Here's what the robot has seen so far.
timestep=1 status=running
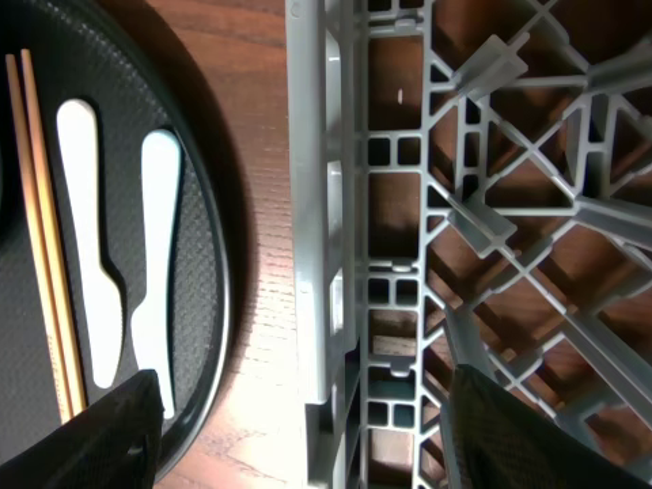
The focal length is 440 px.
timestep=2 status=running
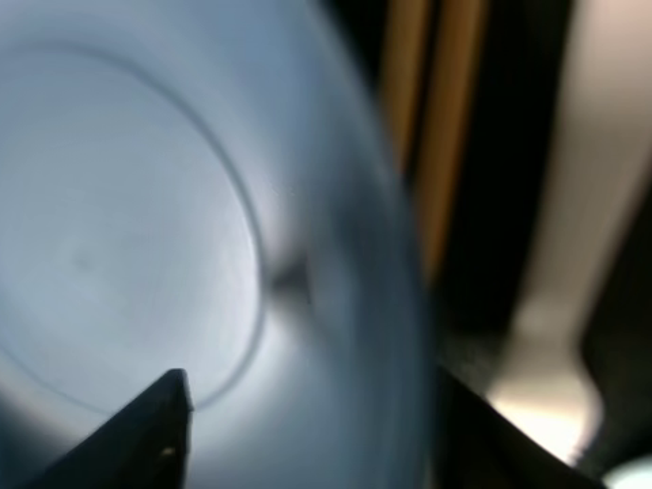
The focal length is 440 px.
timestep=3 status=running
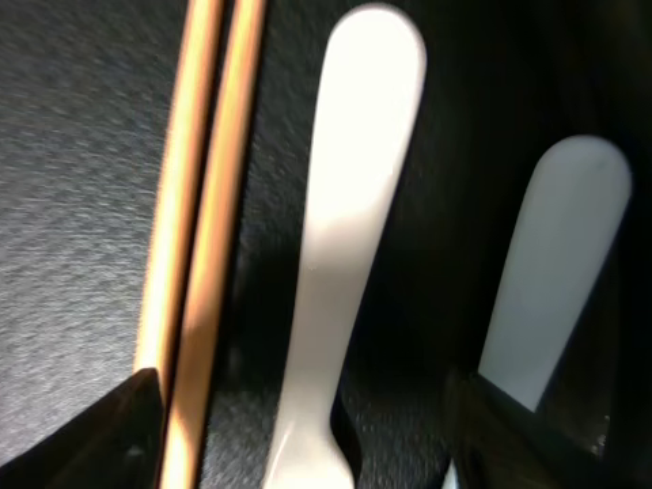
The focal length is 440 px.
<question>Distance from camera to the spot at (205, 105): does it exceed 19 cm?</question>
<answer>No.</answer>
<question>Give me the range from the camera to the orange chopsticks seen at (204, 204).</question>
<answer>Around 9.8 cm.</answer>
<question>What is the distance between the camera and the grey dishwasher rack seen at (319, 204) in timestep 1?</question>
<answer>Around 12.5 cm.</answer>
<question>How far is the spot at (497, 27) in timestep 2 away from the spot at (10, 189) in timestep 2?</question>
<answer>Around 13.5 cm.</answer>
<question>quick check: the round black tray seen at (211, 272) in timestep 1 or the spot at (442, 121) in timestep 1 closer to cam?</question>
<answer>The spot at (442, 121) in timestep 1.</answer>
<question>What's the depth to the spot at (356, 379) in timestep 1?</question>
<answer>Around 21.4 cm.</answer>
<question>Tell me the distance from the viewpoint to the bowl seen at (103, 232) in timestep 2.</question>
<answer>Around 12.2 cm.</answer>
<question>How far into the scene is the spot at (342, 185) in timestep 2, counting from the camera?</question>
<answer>Around 9.9 cm.</answer>
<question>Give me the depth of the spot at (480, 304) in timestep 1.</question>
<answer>Around 22.3 cm.</answer>
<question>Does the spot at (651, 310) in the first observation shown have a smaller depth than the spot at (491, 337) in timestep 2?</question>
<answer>No.</answer>
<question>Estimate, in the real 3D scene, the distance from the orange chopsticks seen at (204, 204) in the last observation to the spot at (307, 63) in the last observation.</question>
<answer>Around 4.0 cm.</answer>
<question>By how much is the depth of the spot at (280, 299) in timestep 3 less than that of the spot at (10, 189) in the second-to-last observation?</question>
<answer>2.1 cm.</answer>
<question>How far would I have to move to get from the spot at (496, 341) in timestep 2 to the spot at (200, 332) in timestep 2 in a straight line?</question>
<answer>Around 7.8 cm.</answer>
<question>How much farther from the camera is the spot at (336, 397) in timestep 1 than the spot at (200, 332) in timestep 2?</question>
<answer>3.6 cm.</answer>
